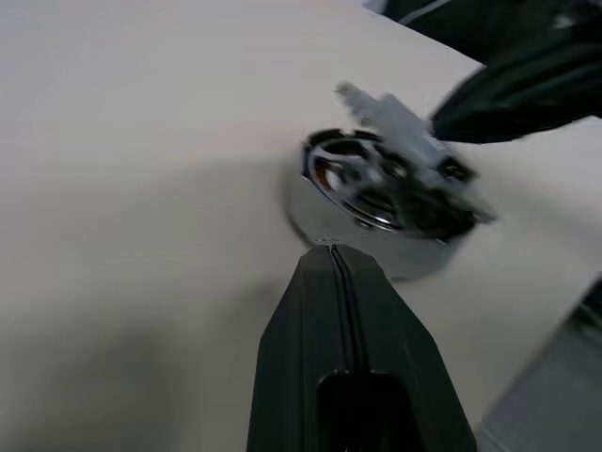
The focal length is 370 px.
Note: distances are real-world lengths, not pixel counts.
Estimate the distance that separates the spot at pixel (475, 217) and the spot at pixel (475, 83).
5.9 centimetres.
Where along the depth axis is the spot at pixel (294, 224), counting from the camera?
17.1 centimetres.
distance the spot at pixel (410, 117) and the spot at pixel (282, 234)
7.2 centimetres.
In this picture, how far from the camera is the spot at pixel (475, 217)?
16.6 centimetres.
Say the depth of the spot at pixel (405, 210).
16.0 centimetres.
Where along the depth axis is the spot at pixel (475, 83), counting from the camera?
13.9 centimetres.
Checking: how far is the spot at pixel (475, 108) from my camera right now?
13.5 centimetres.
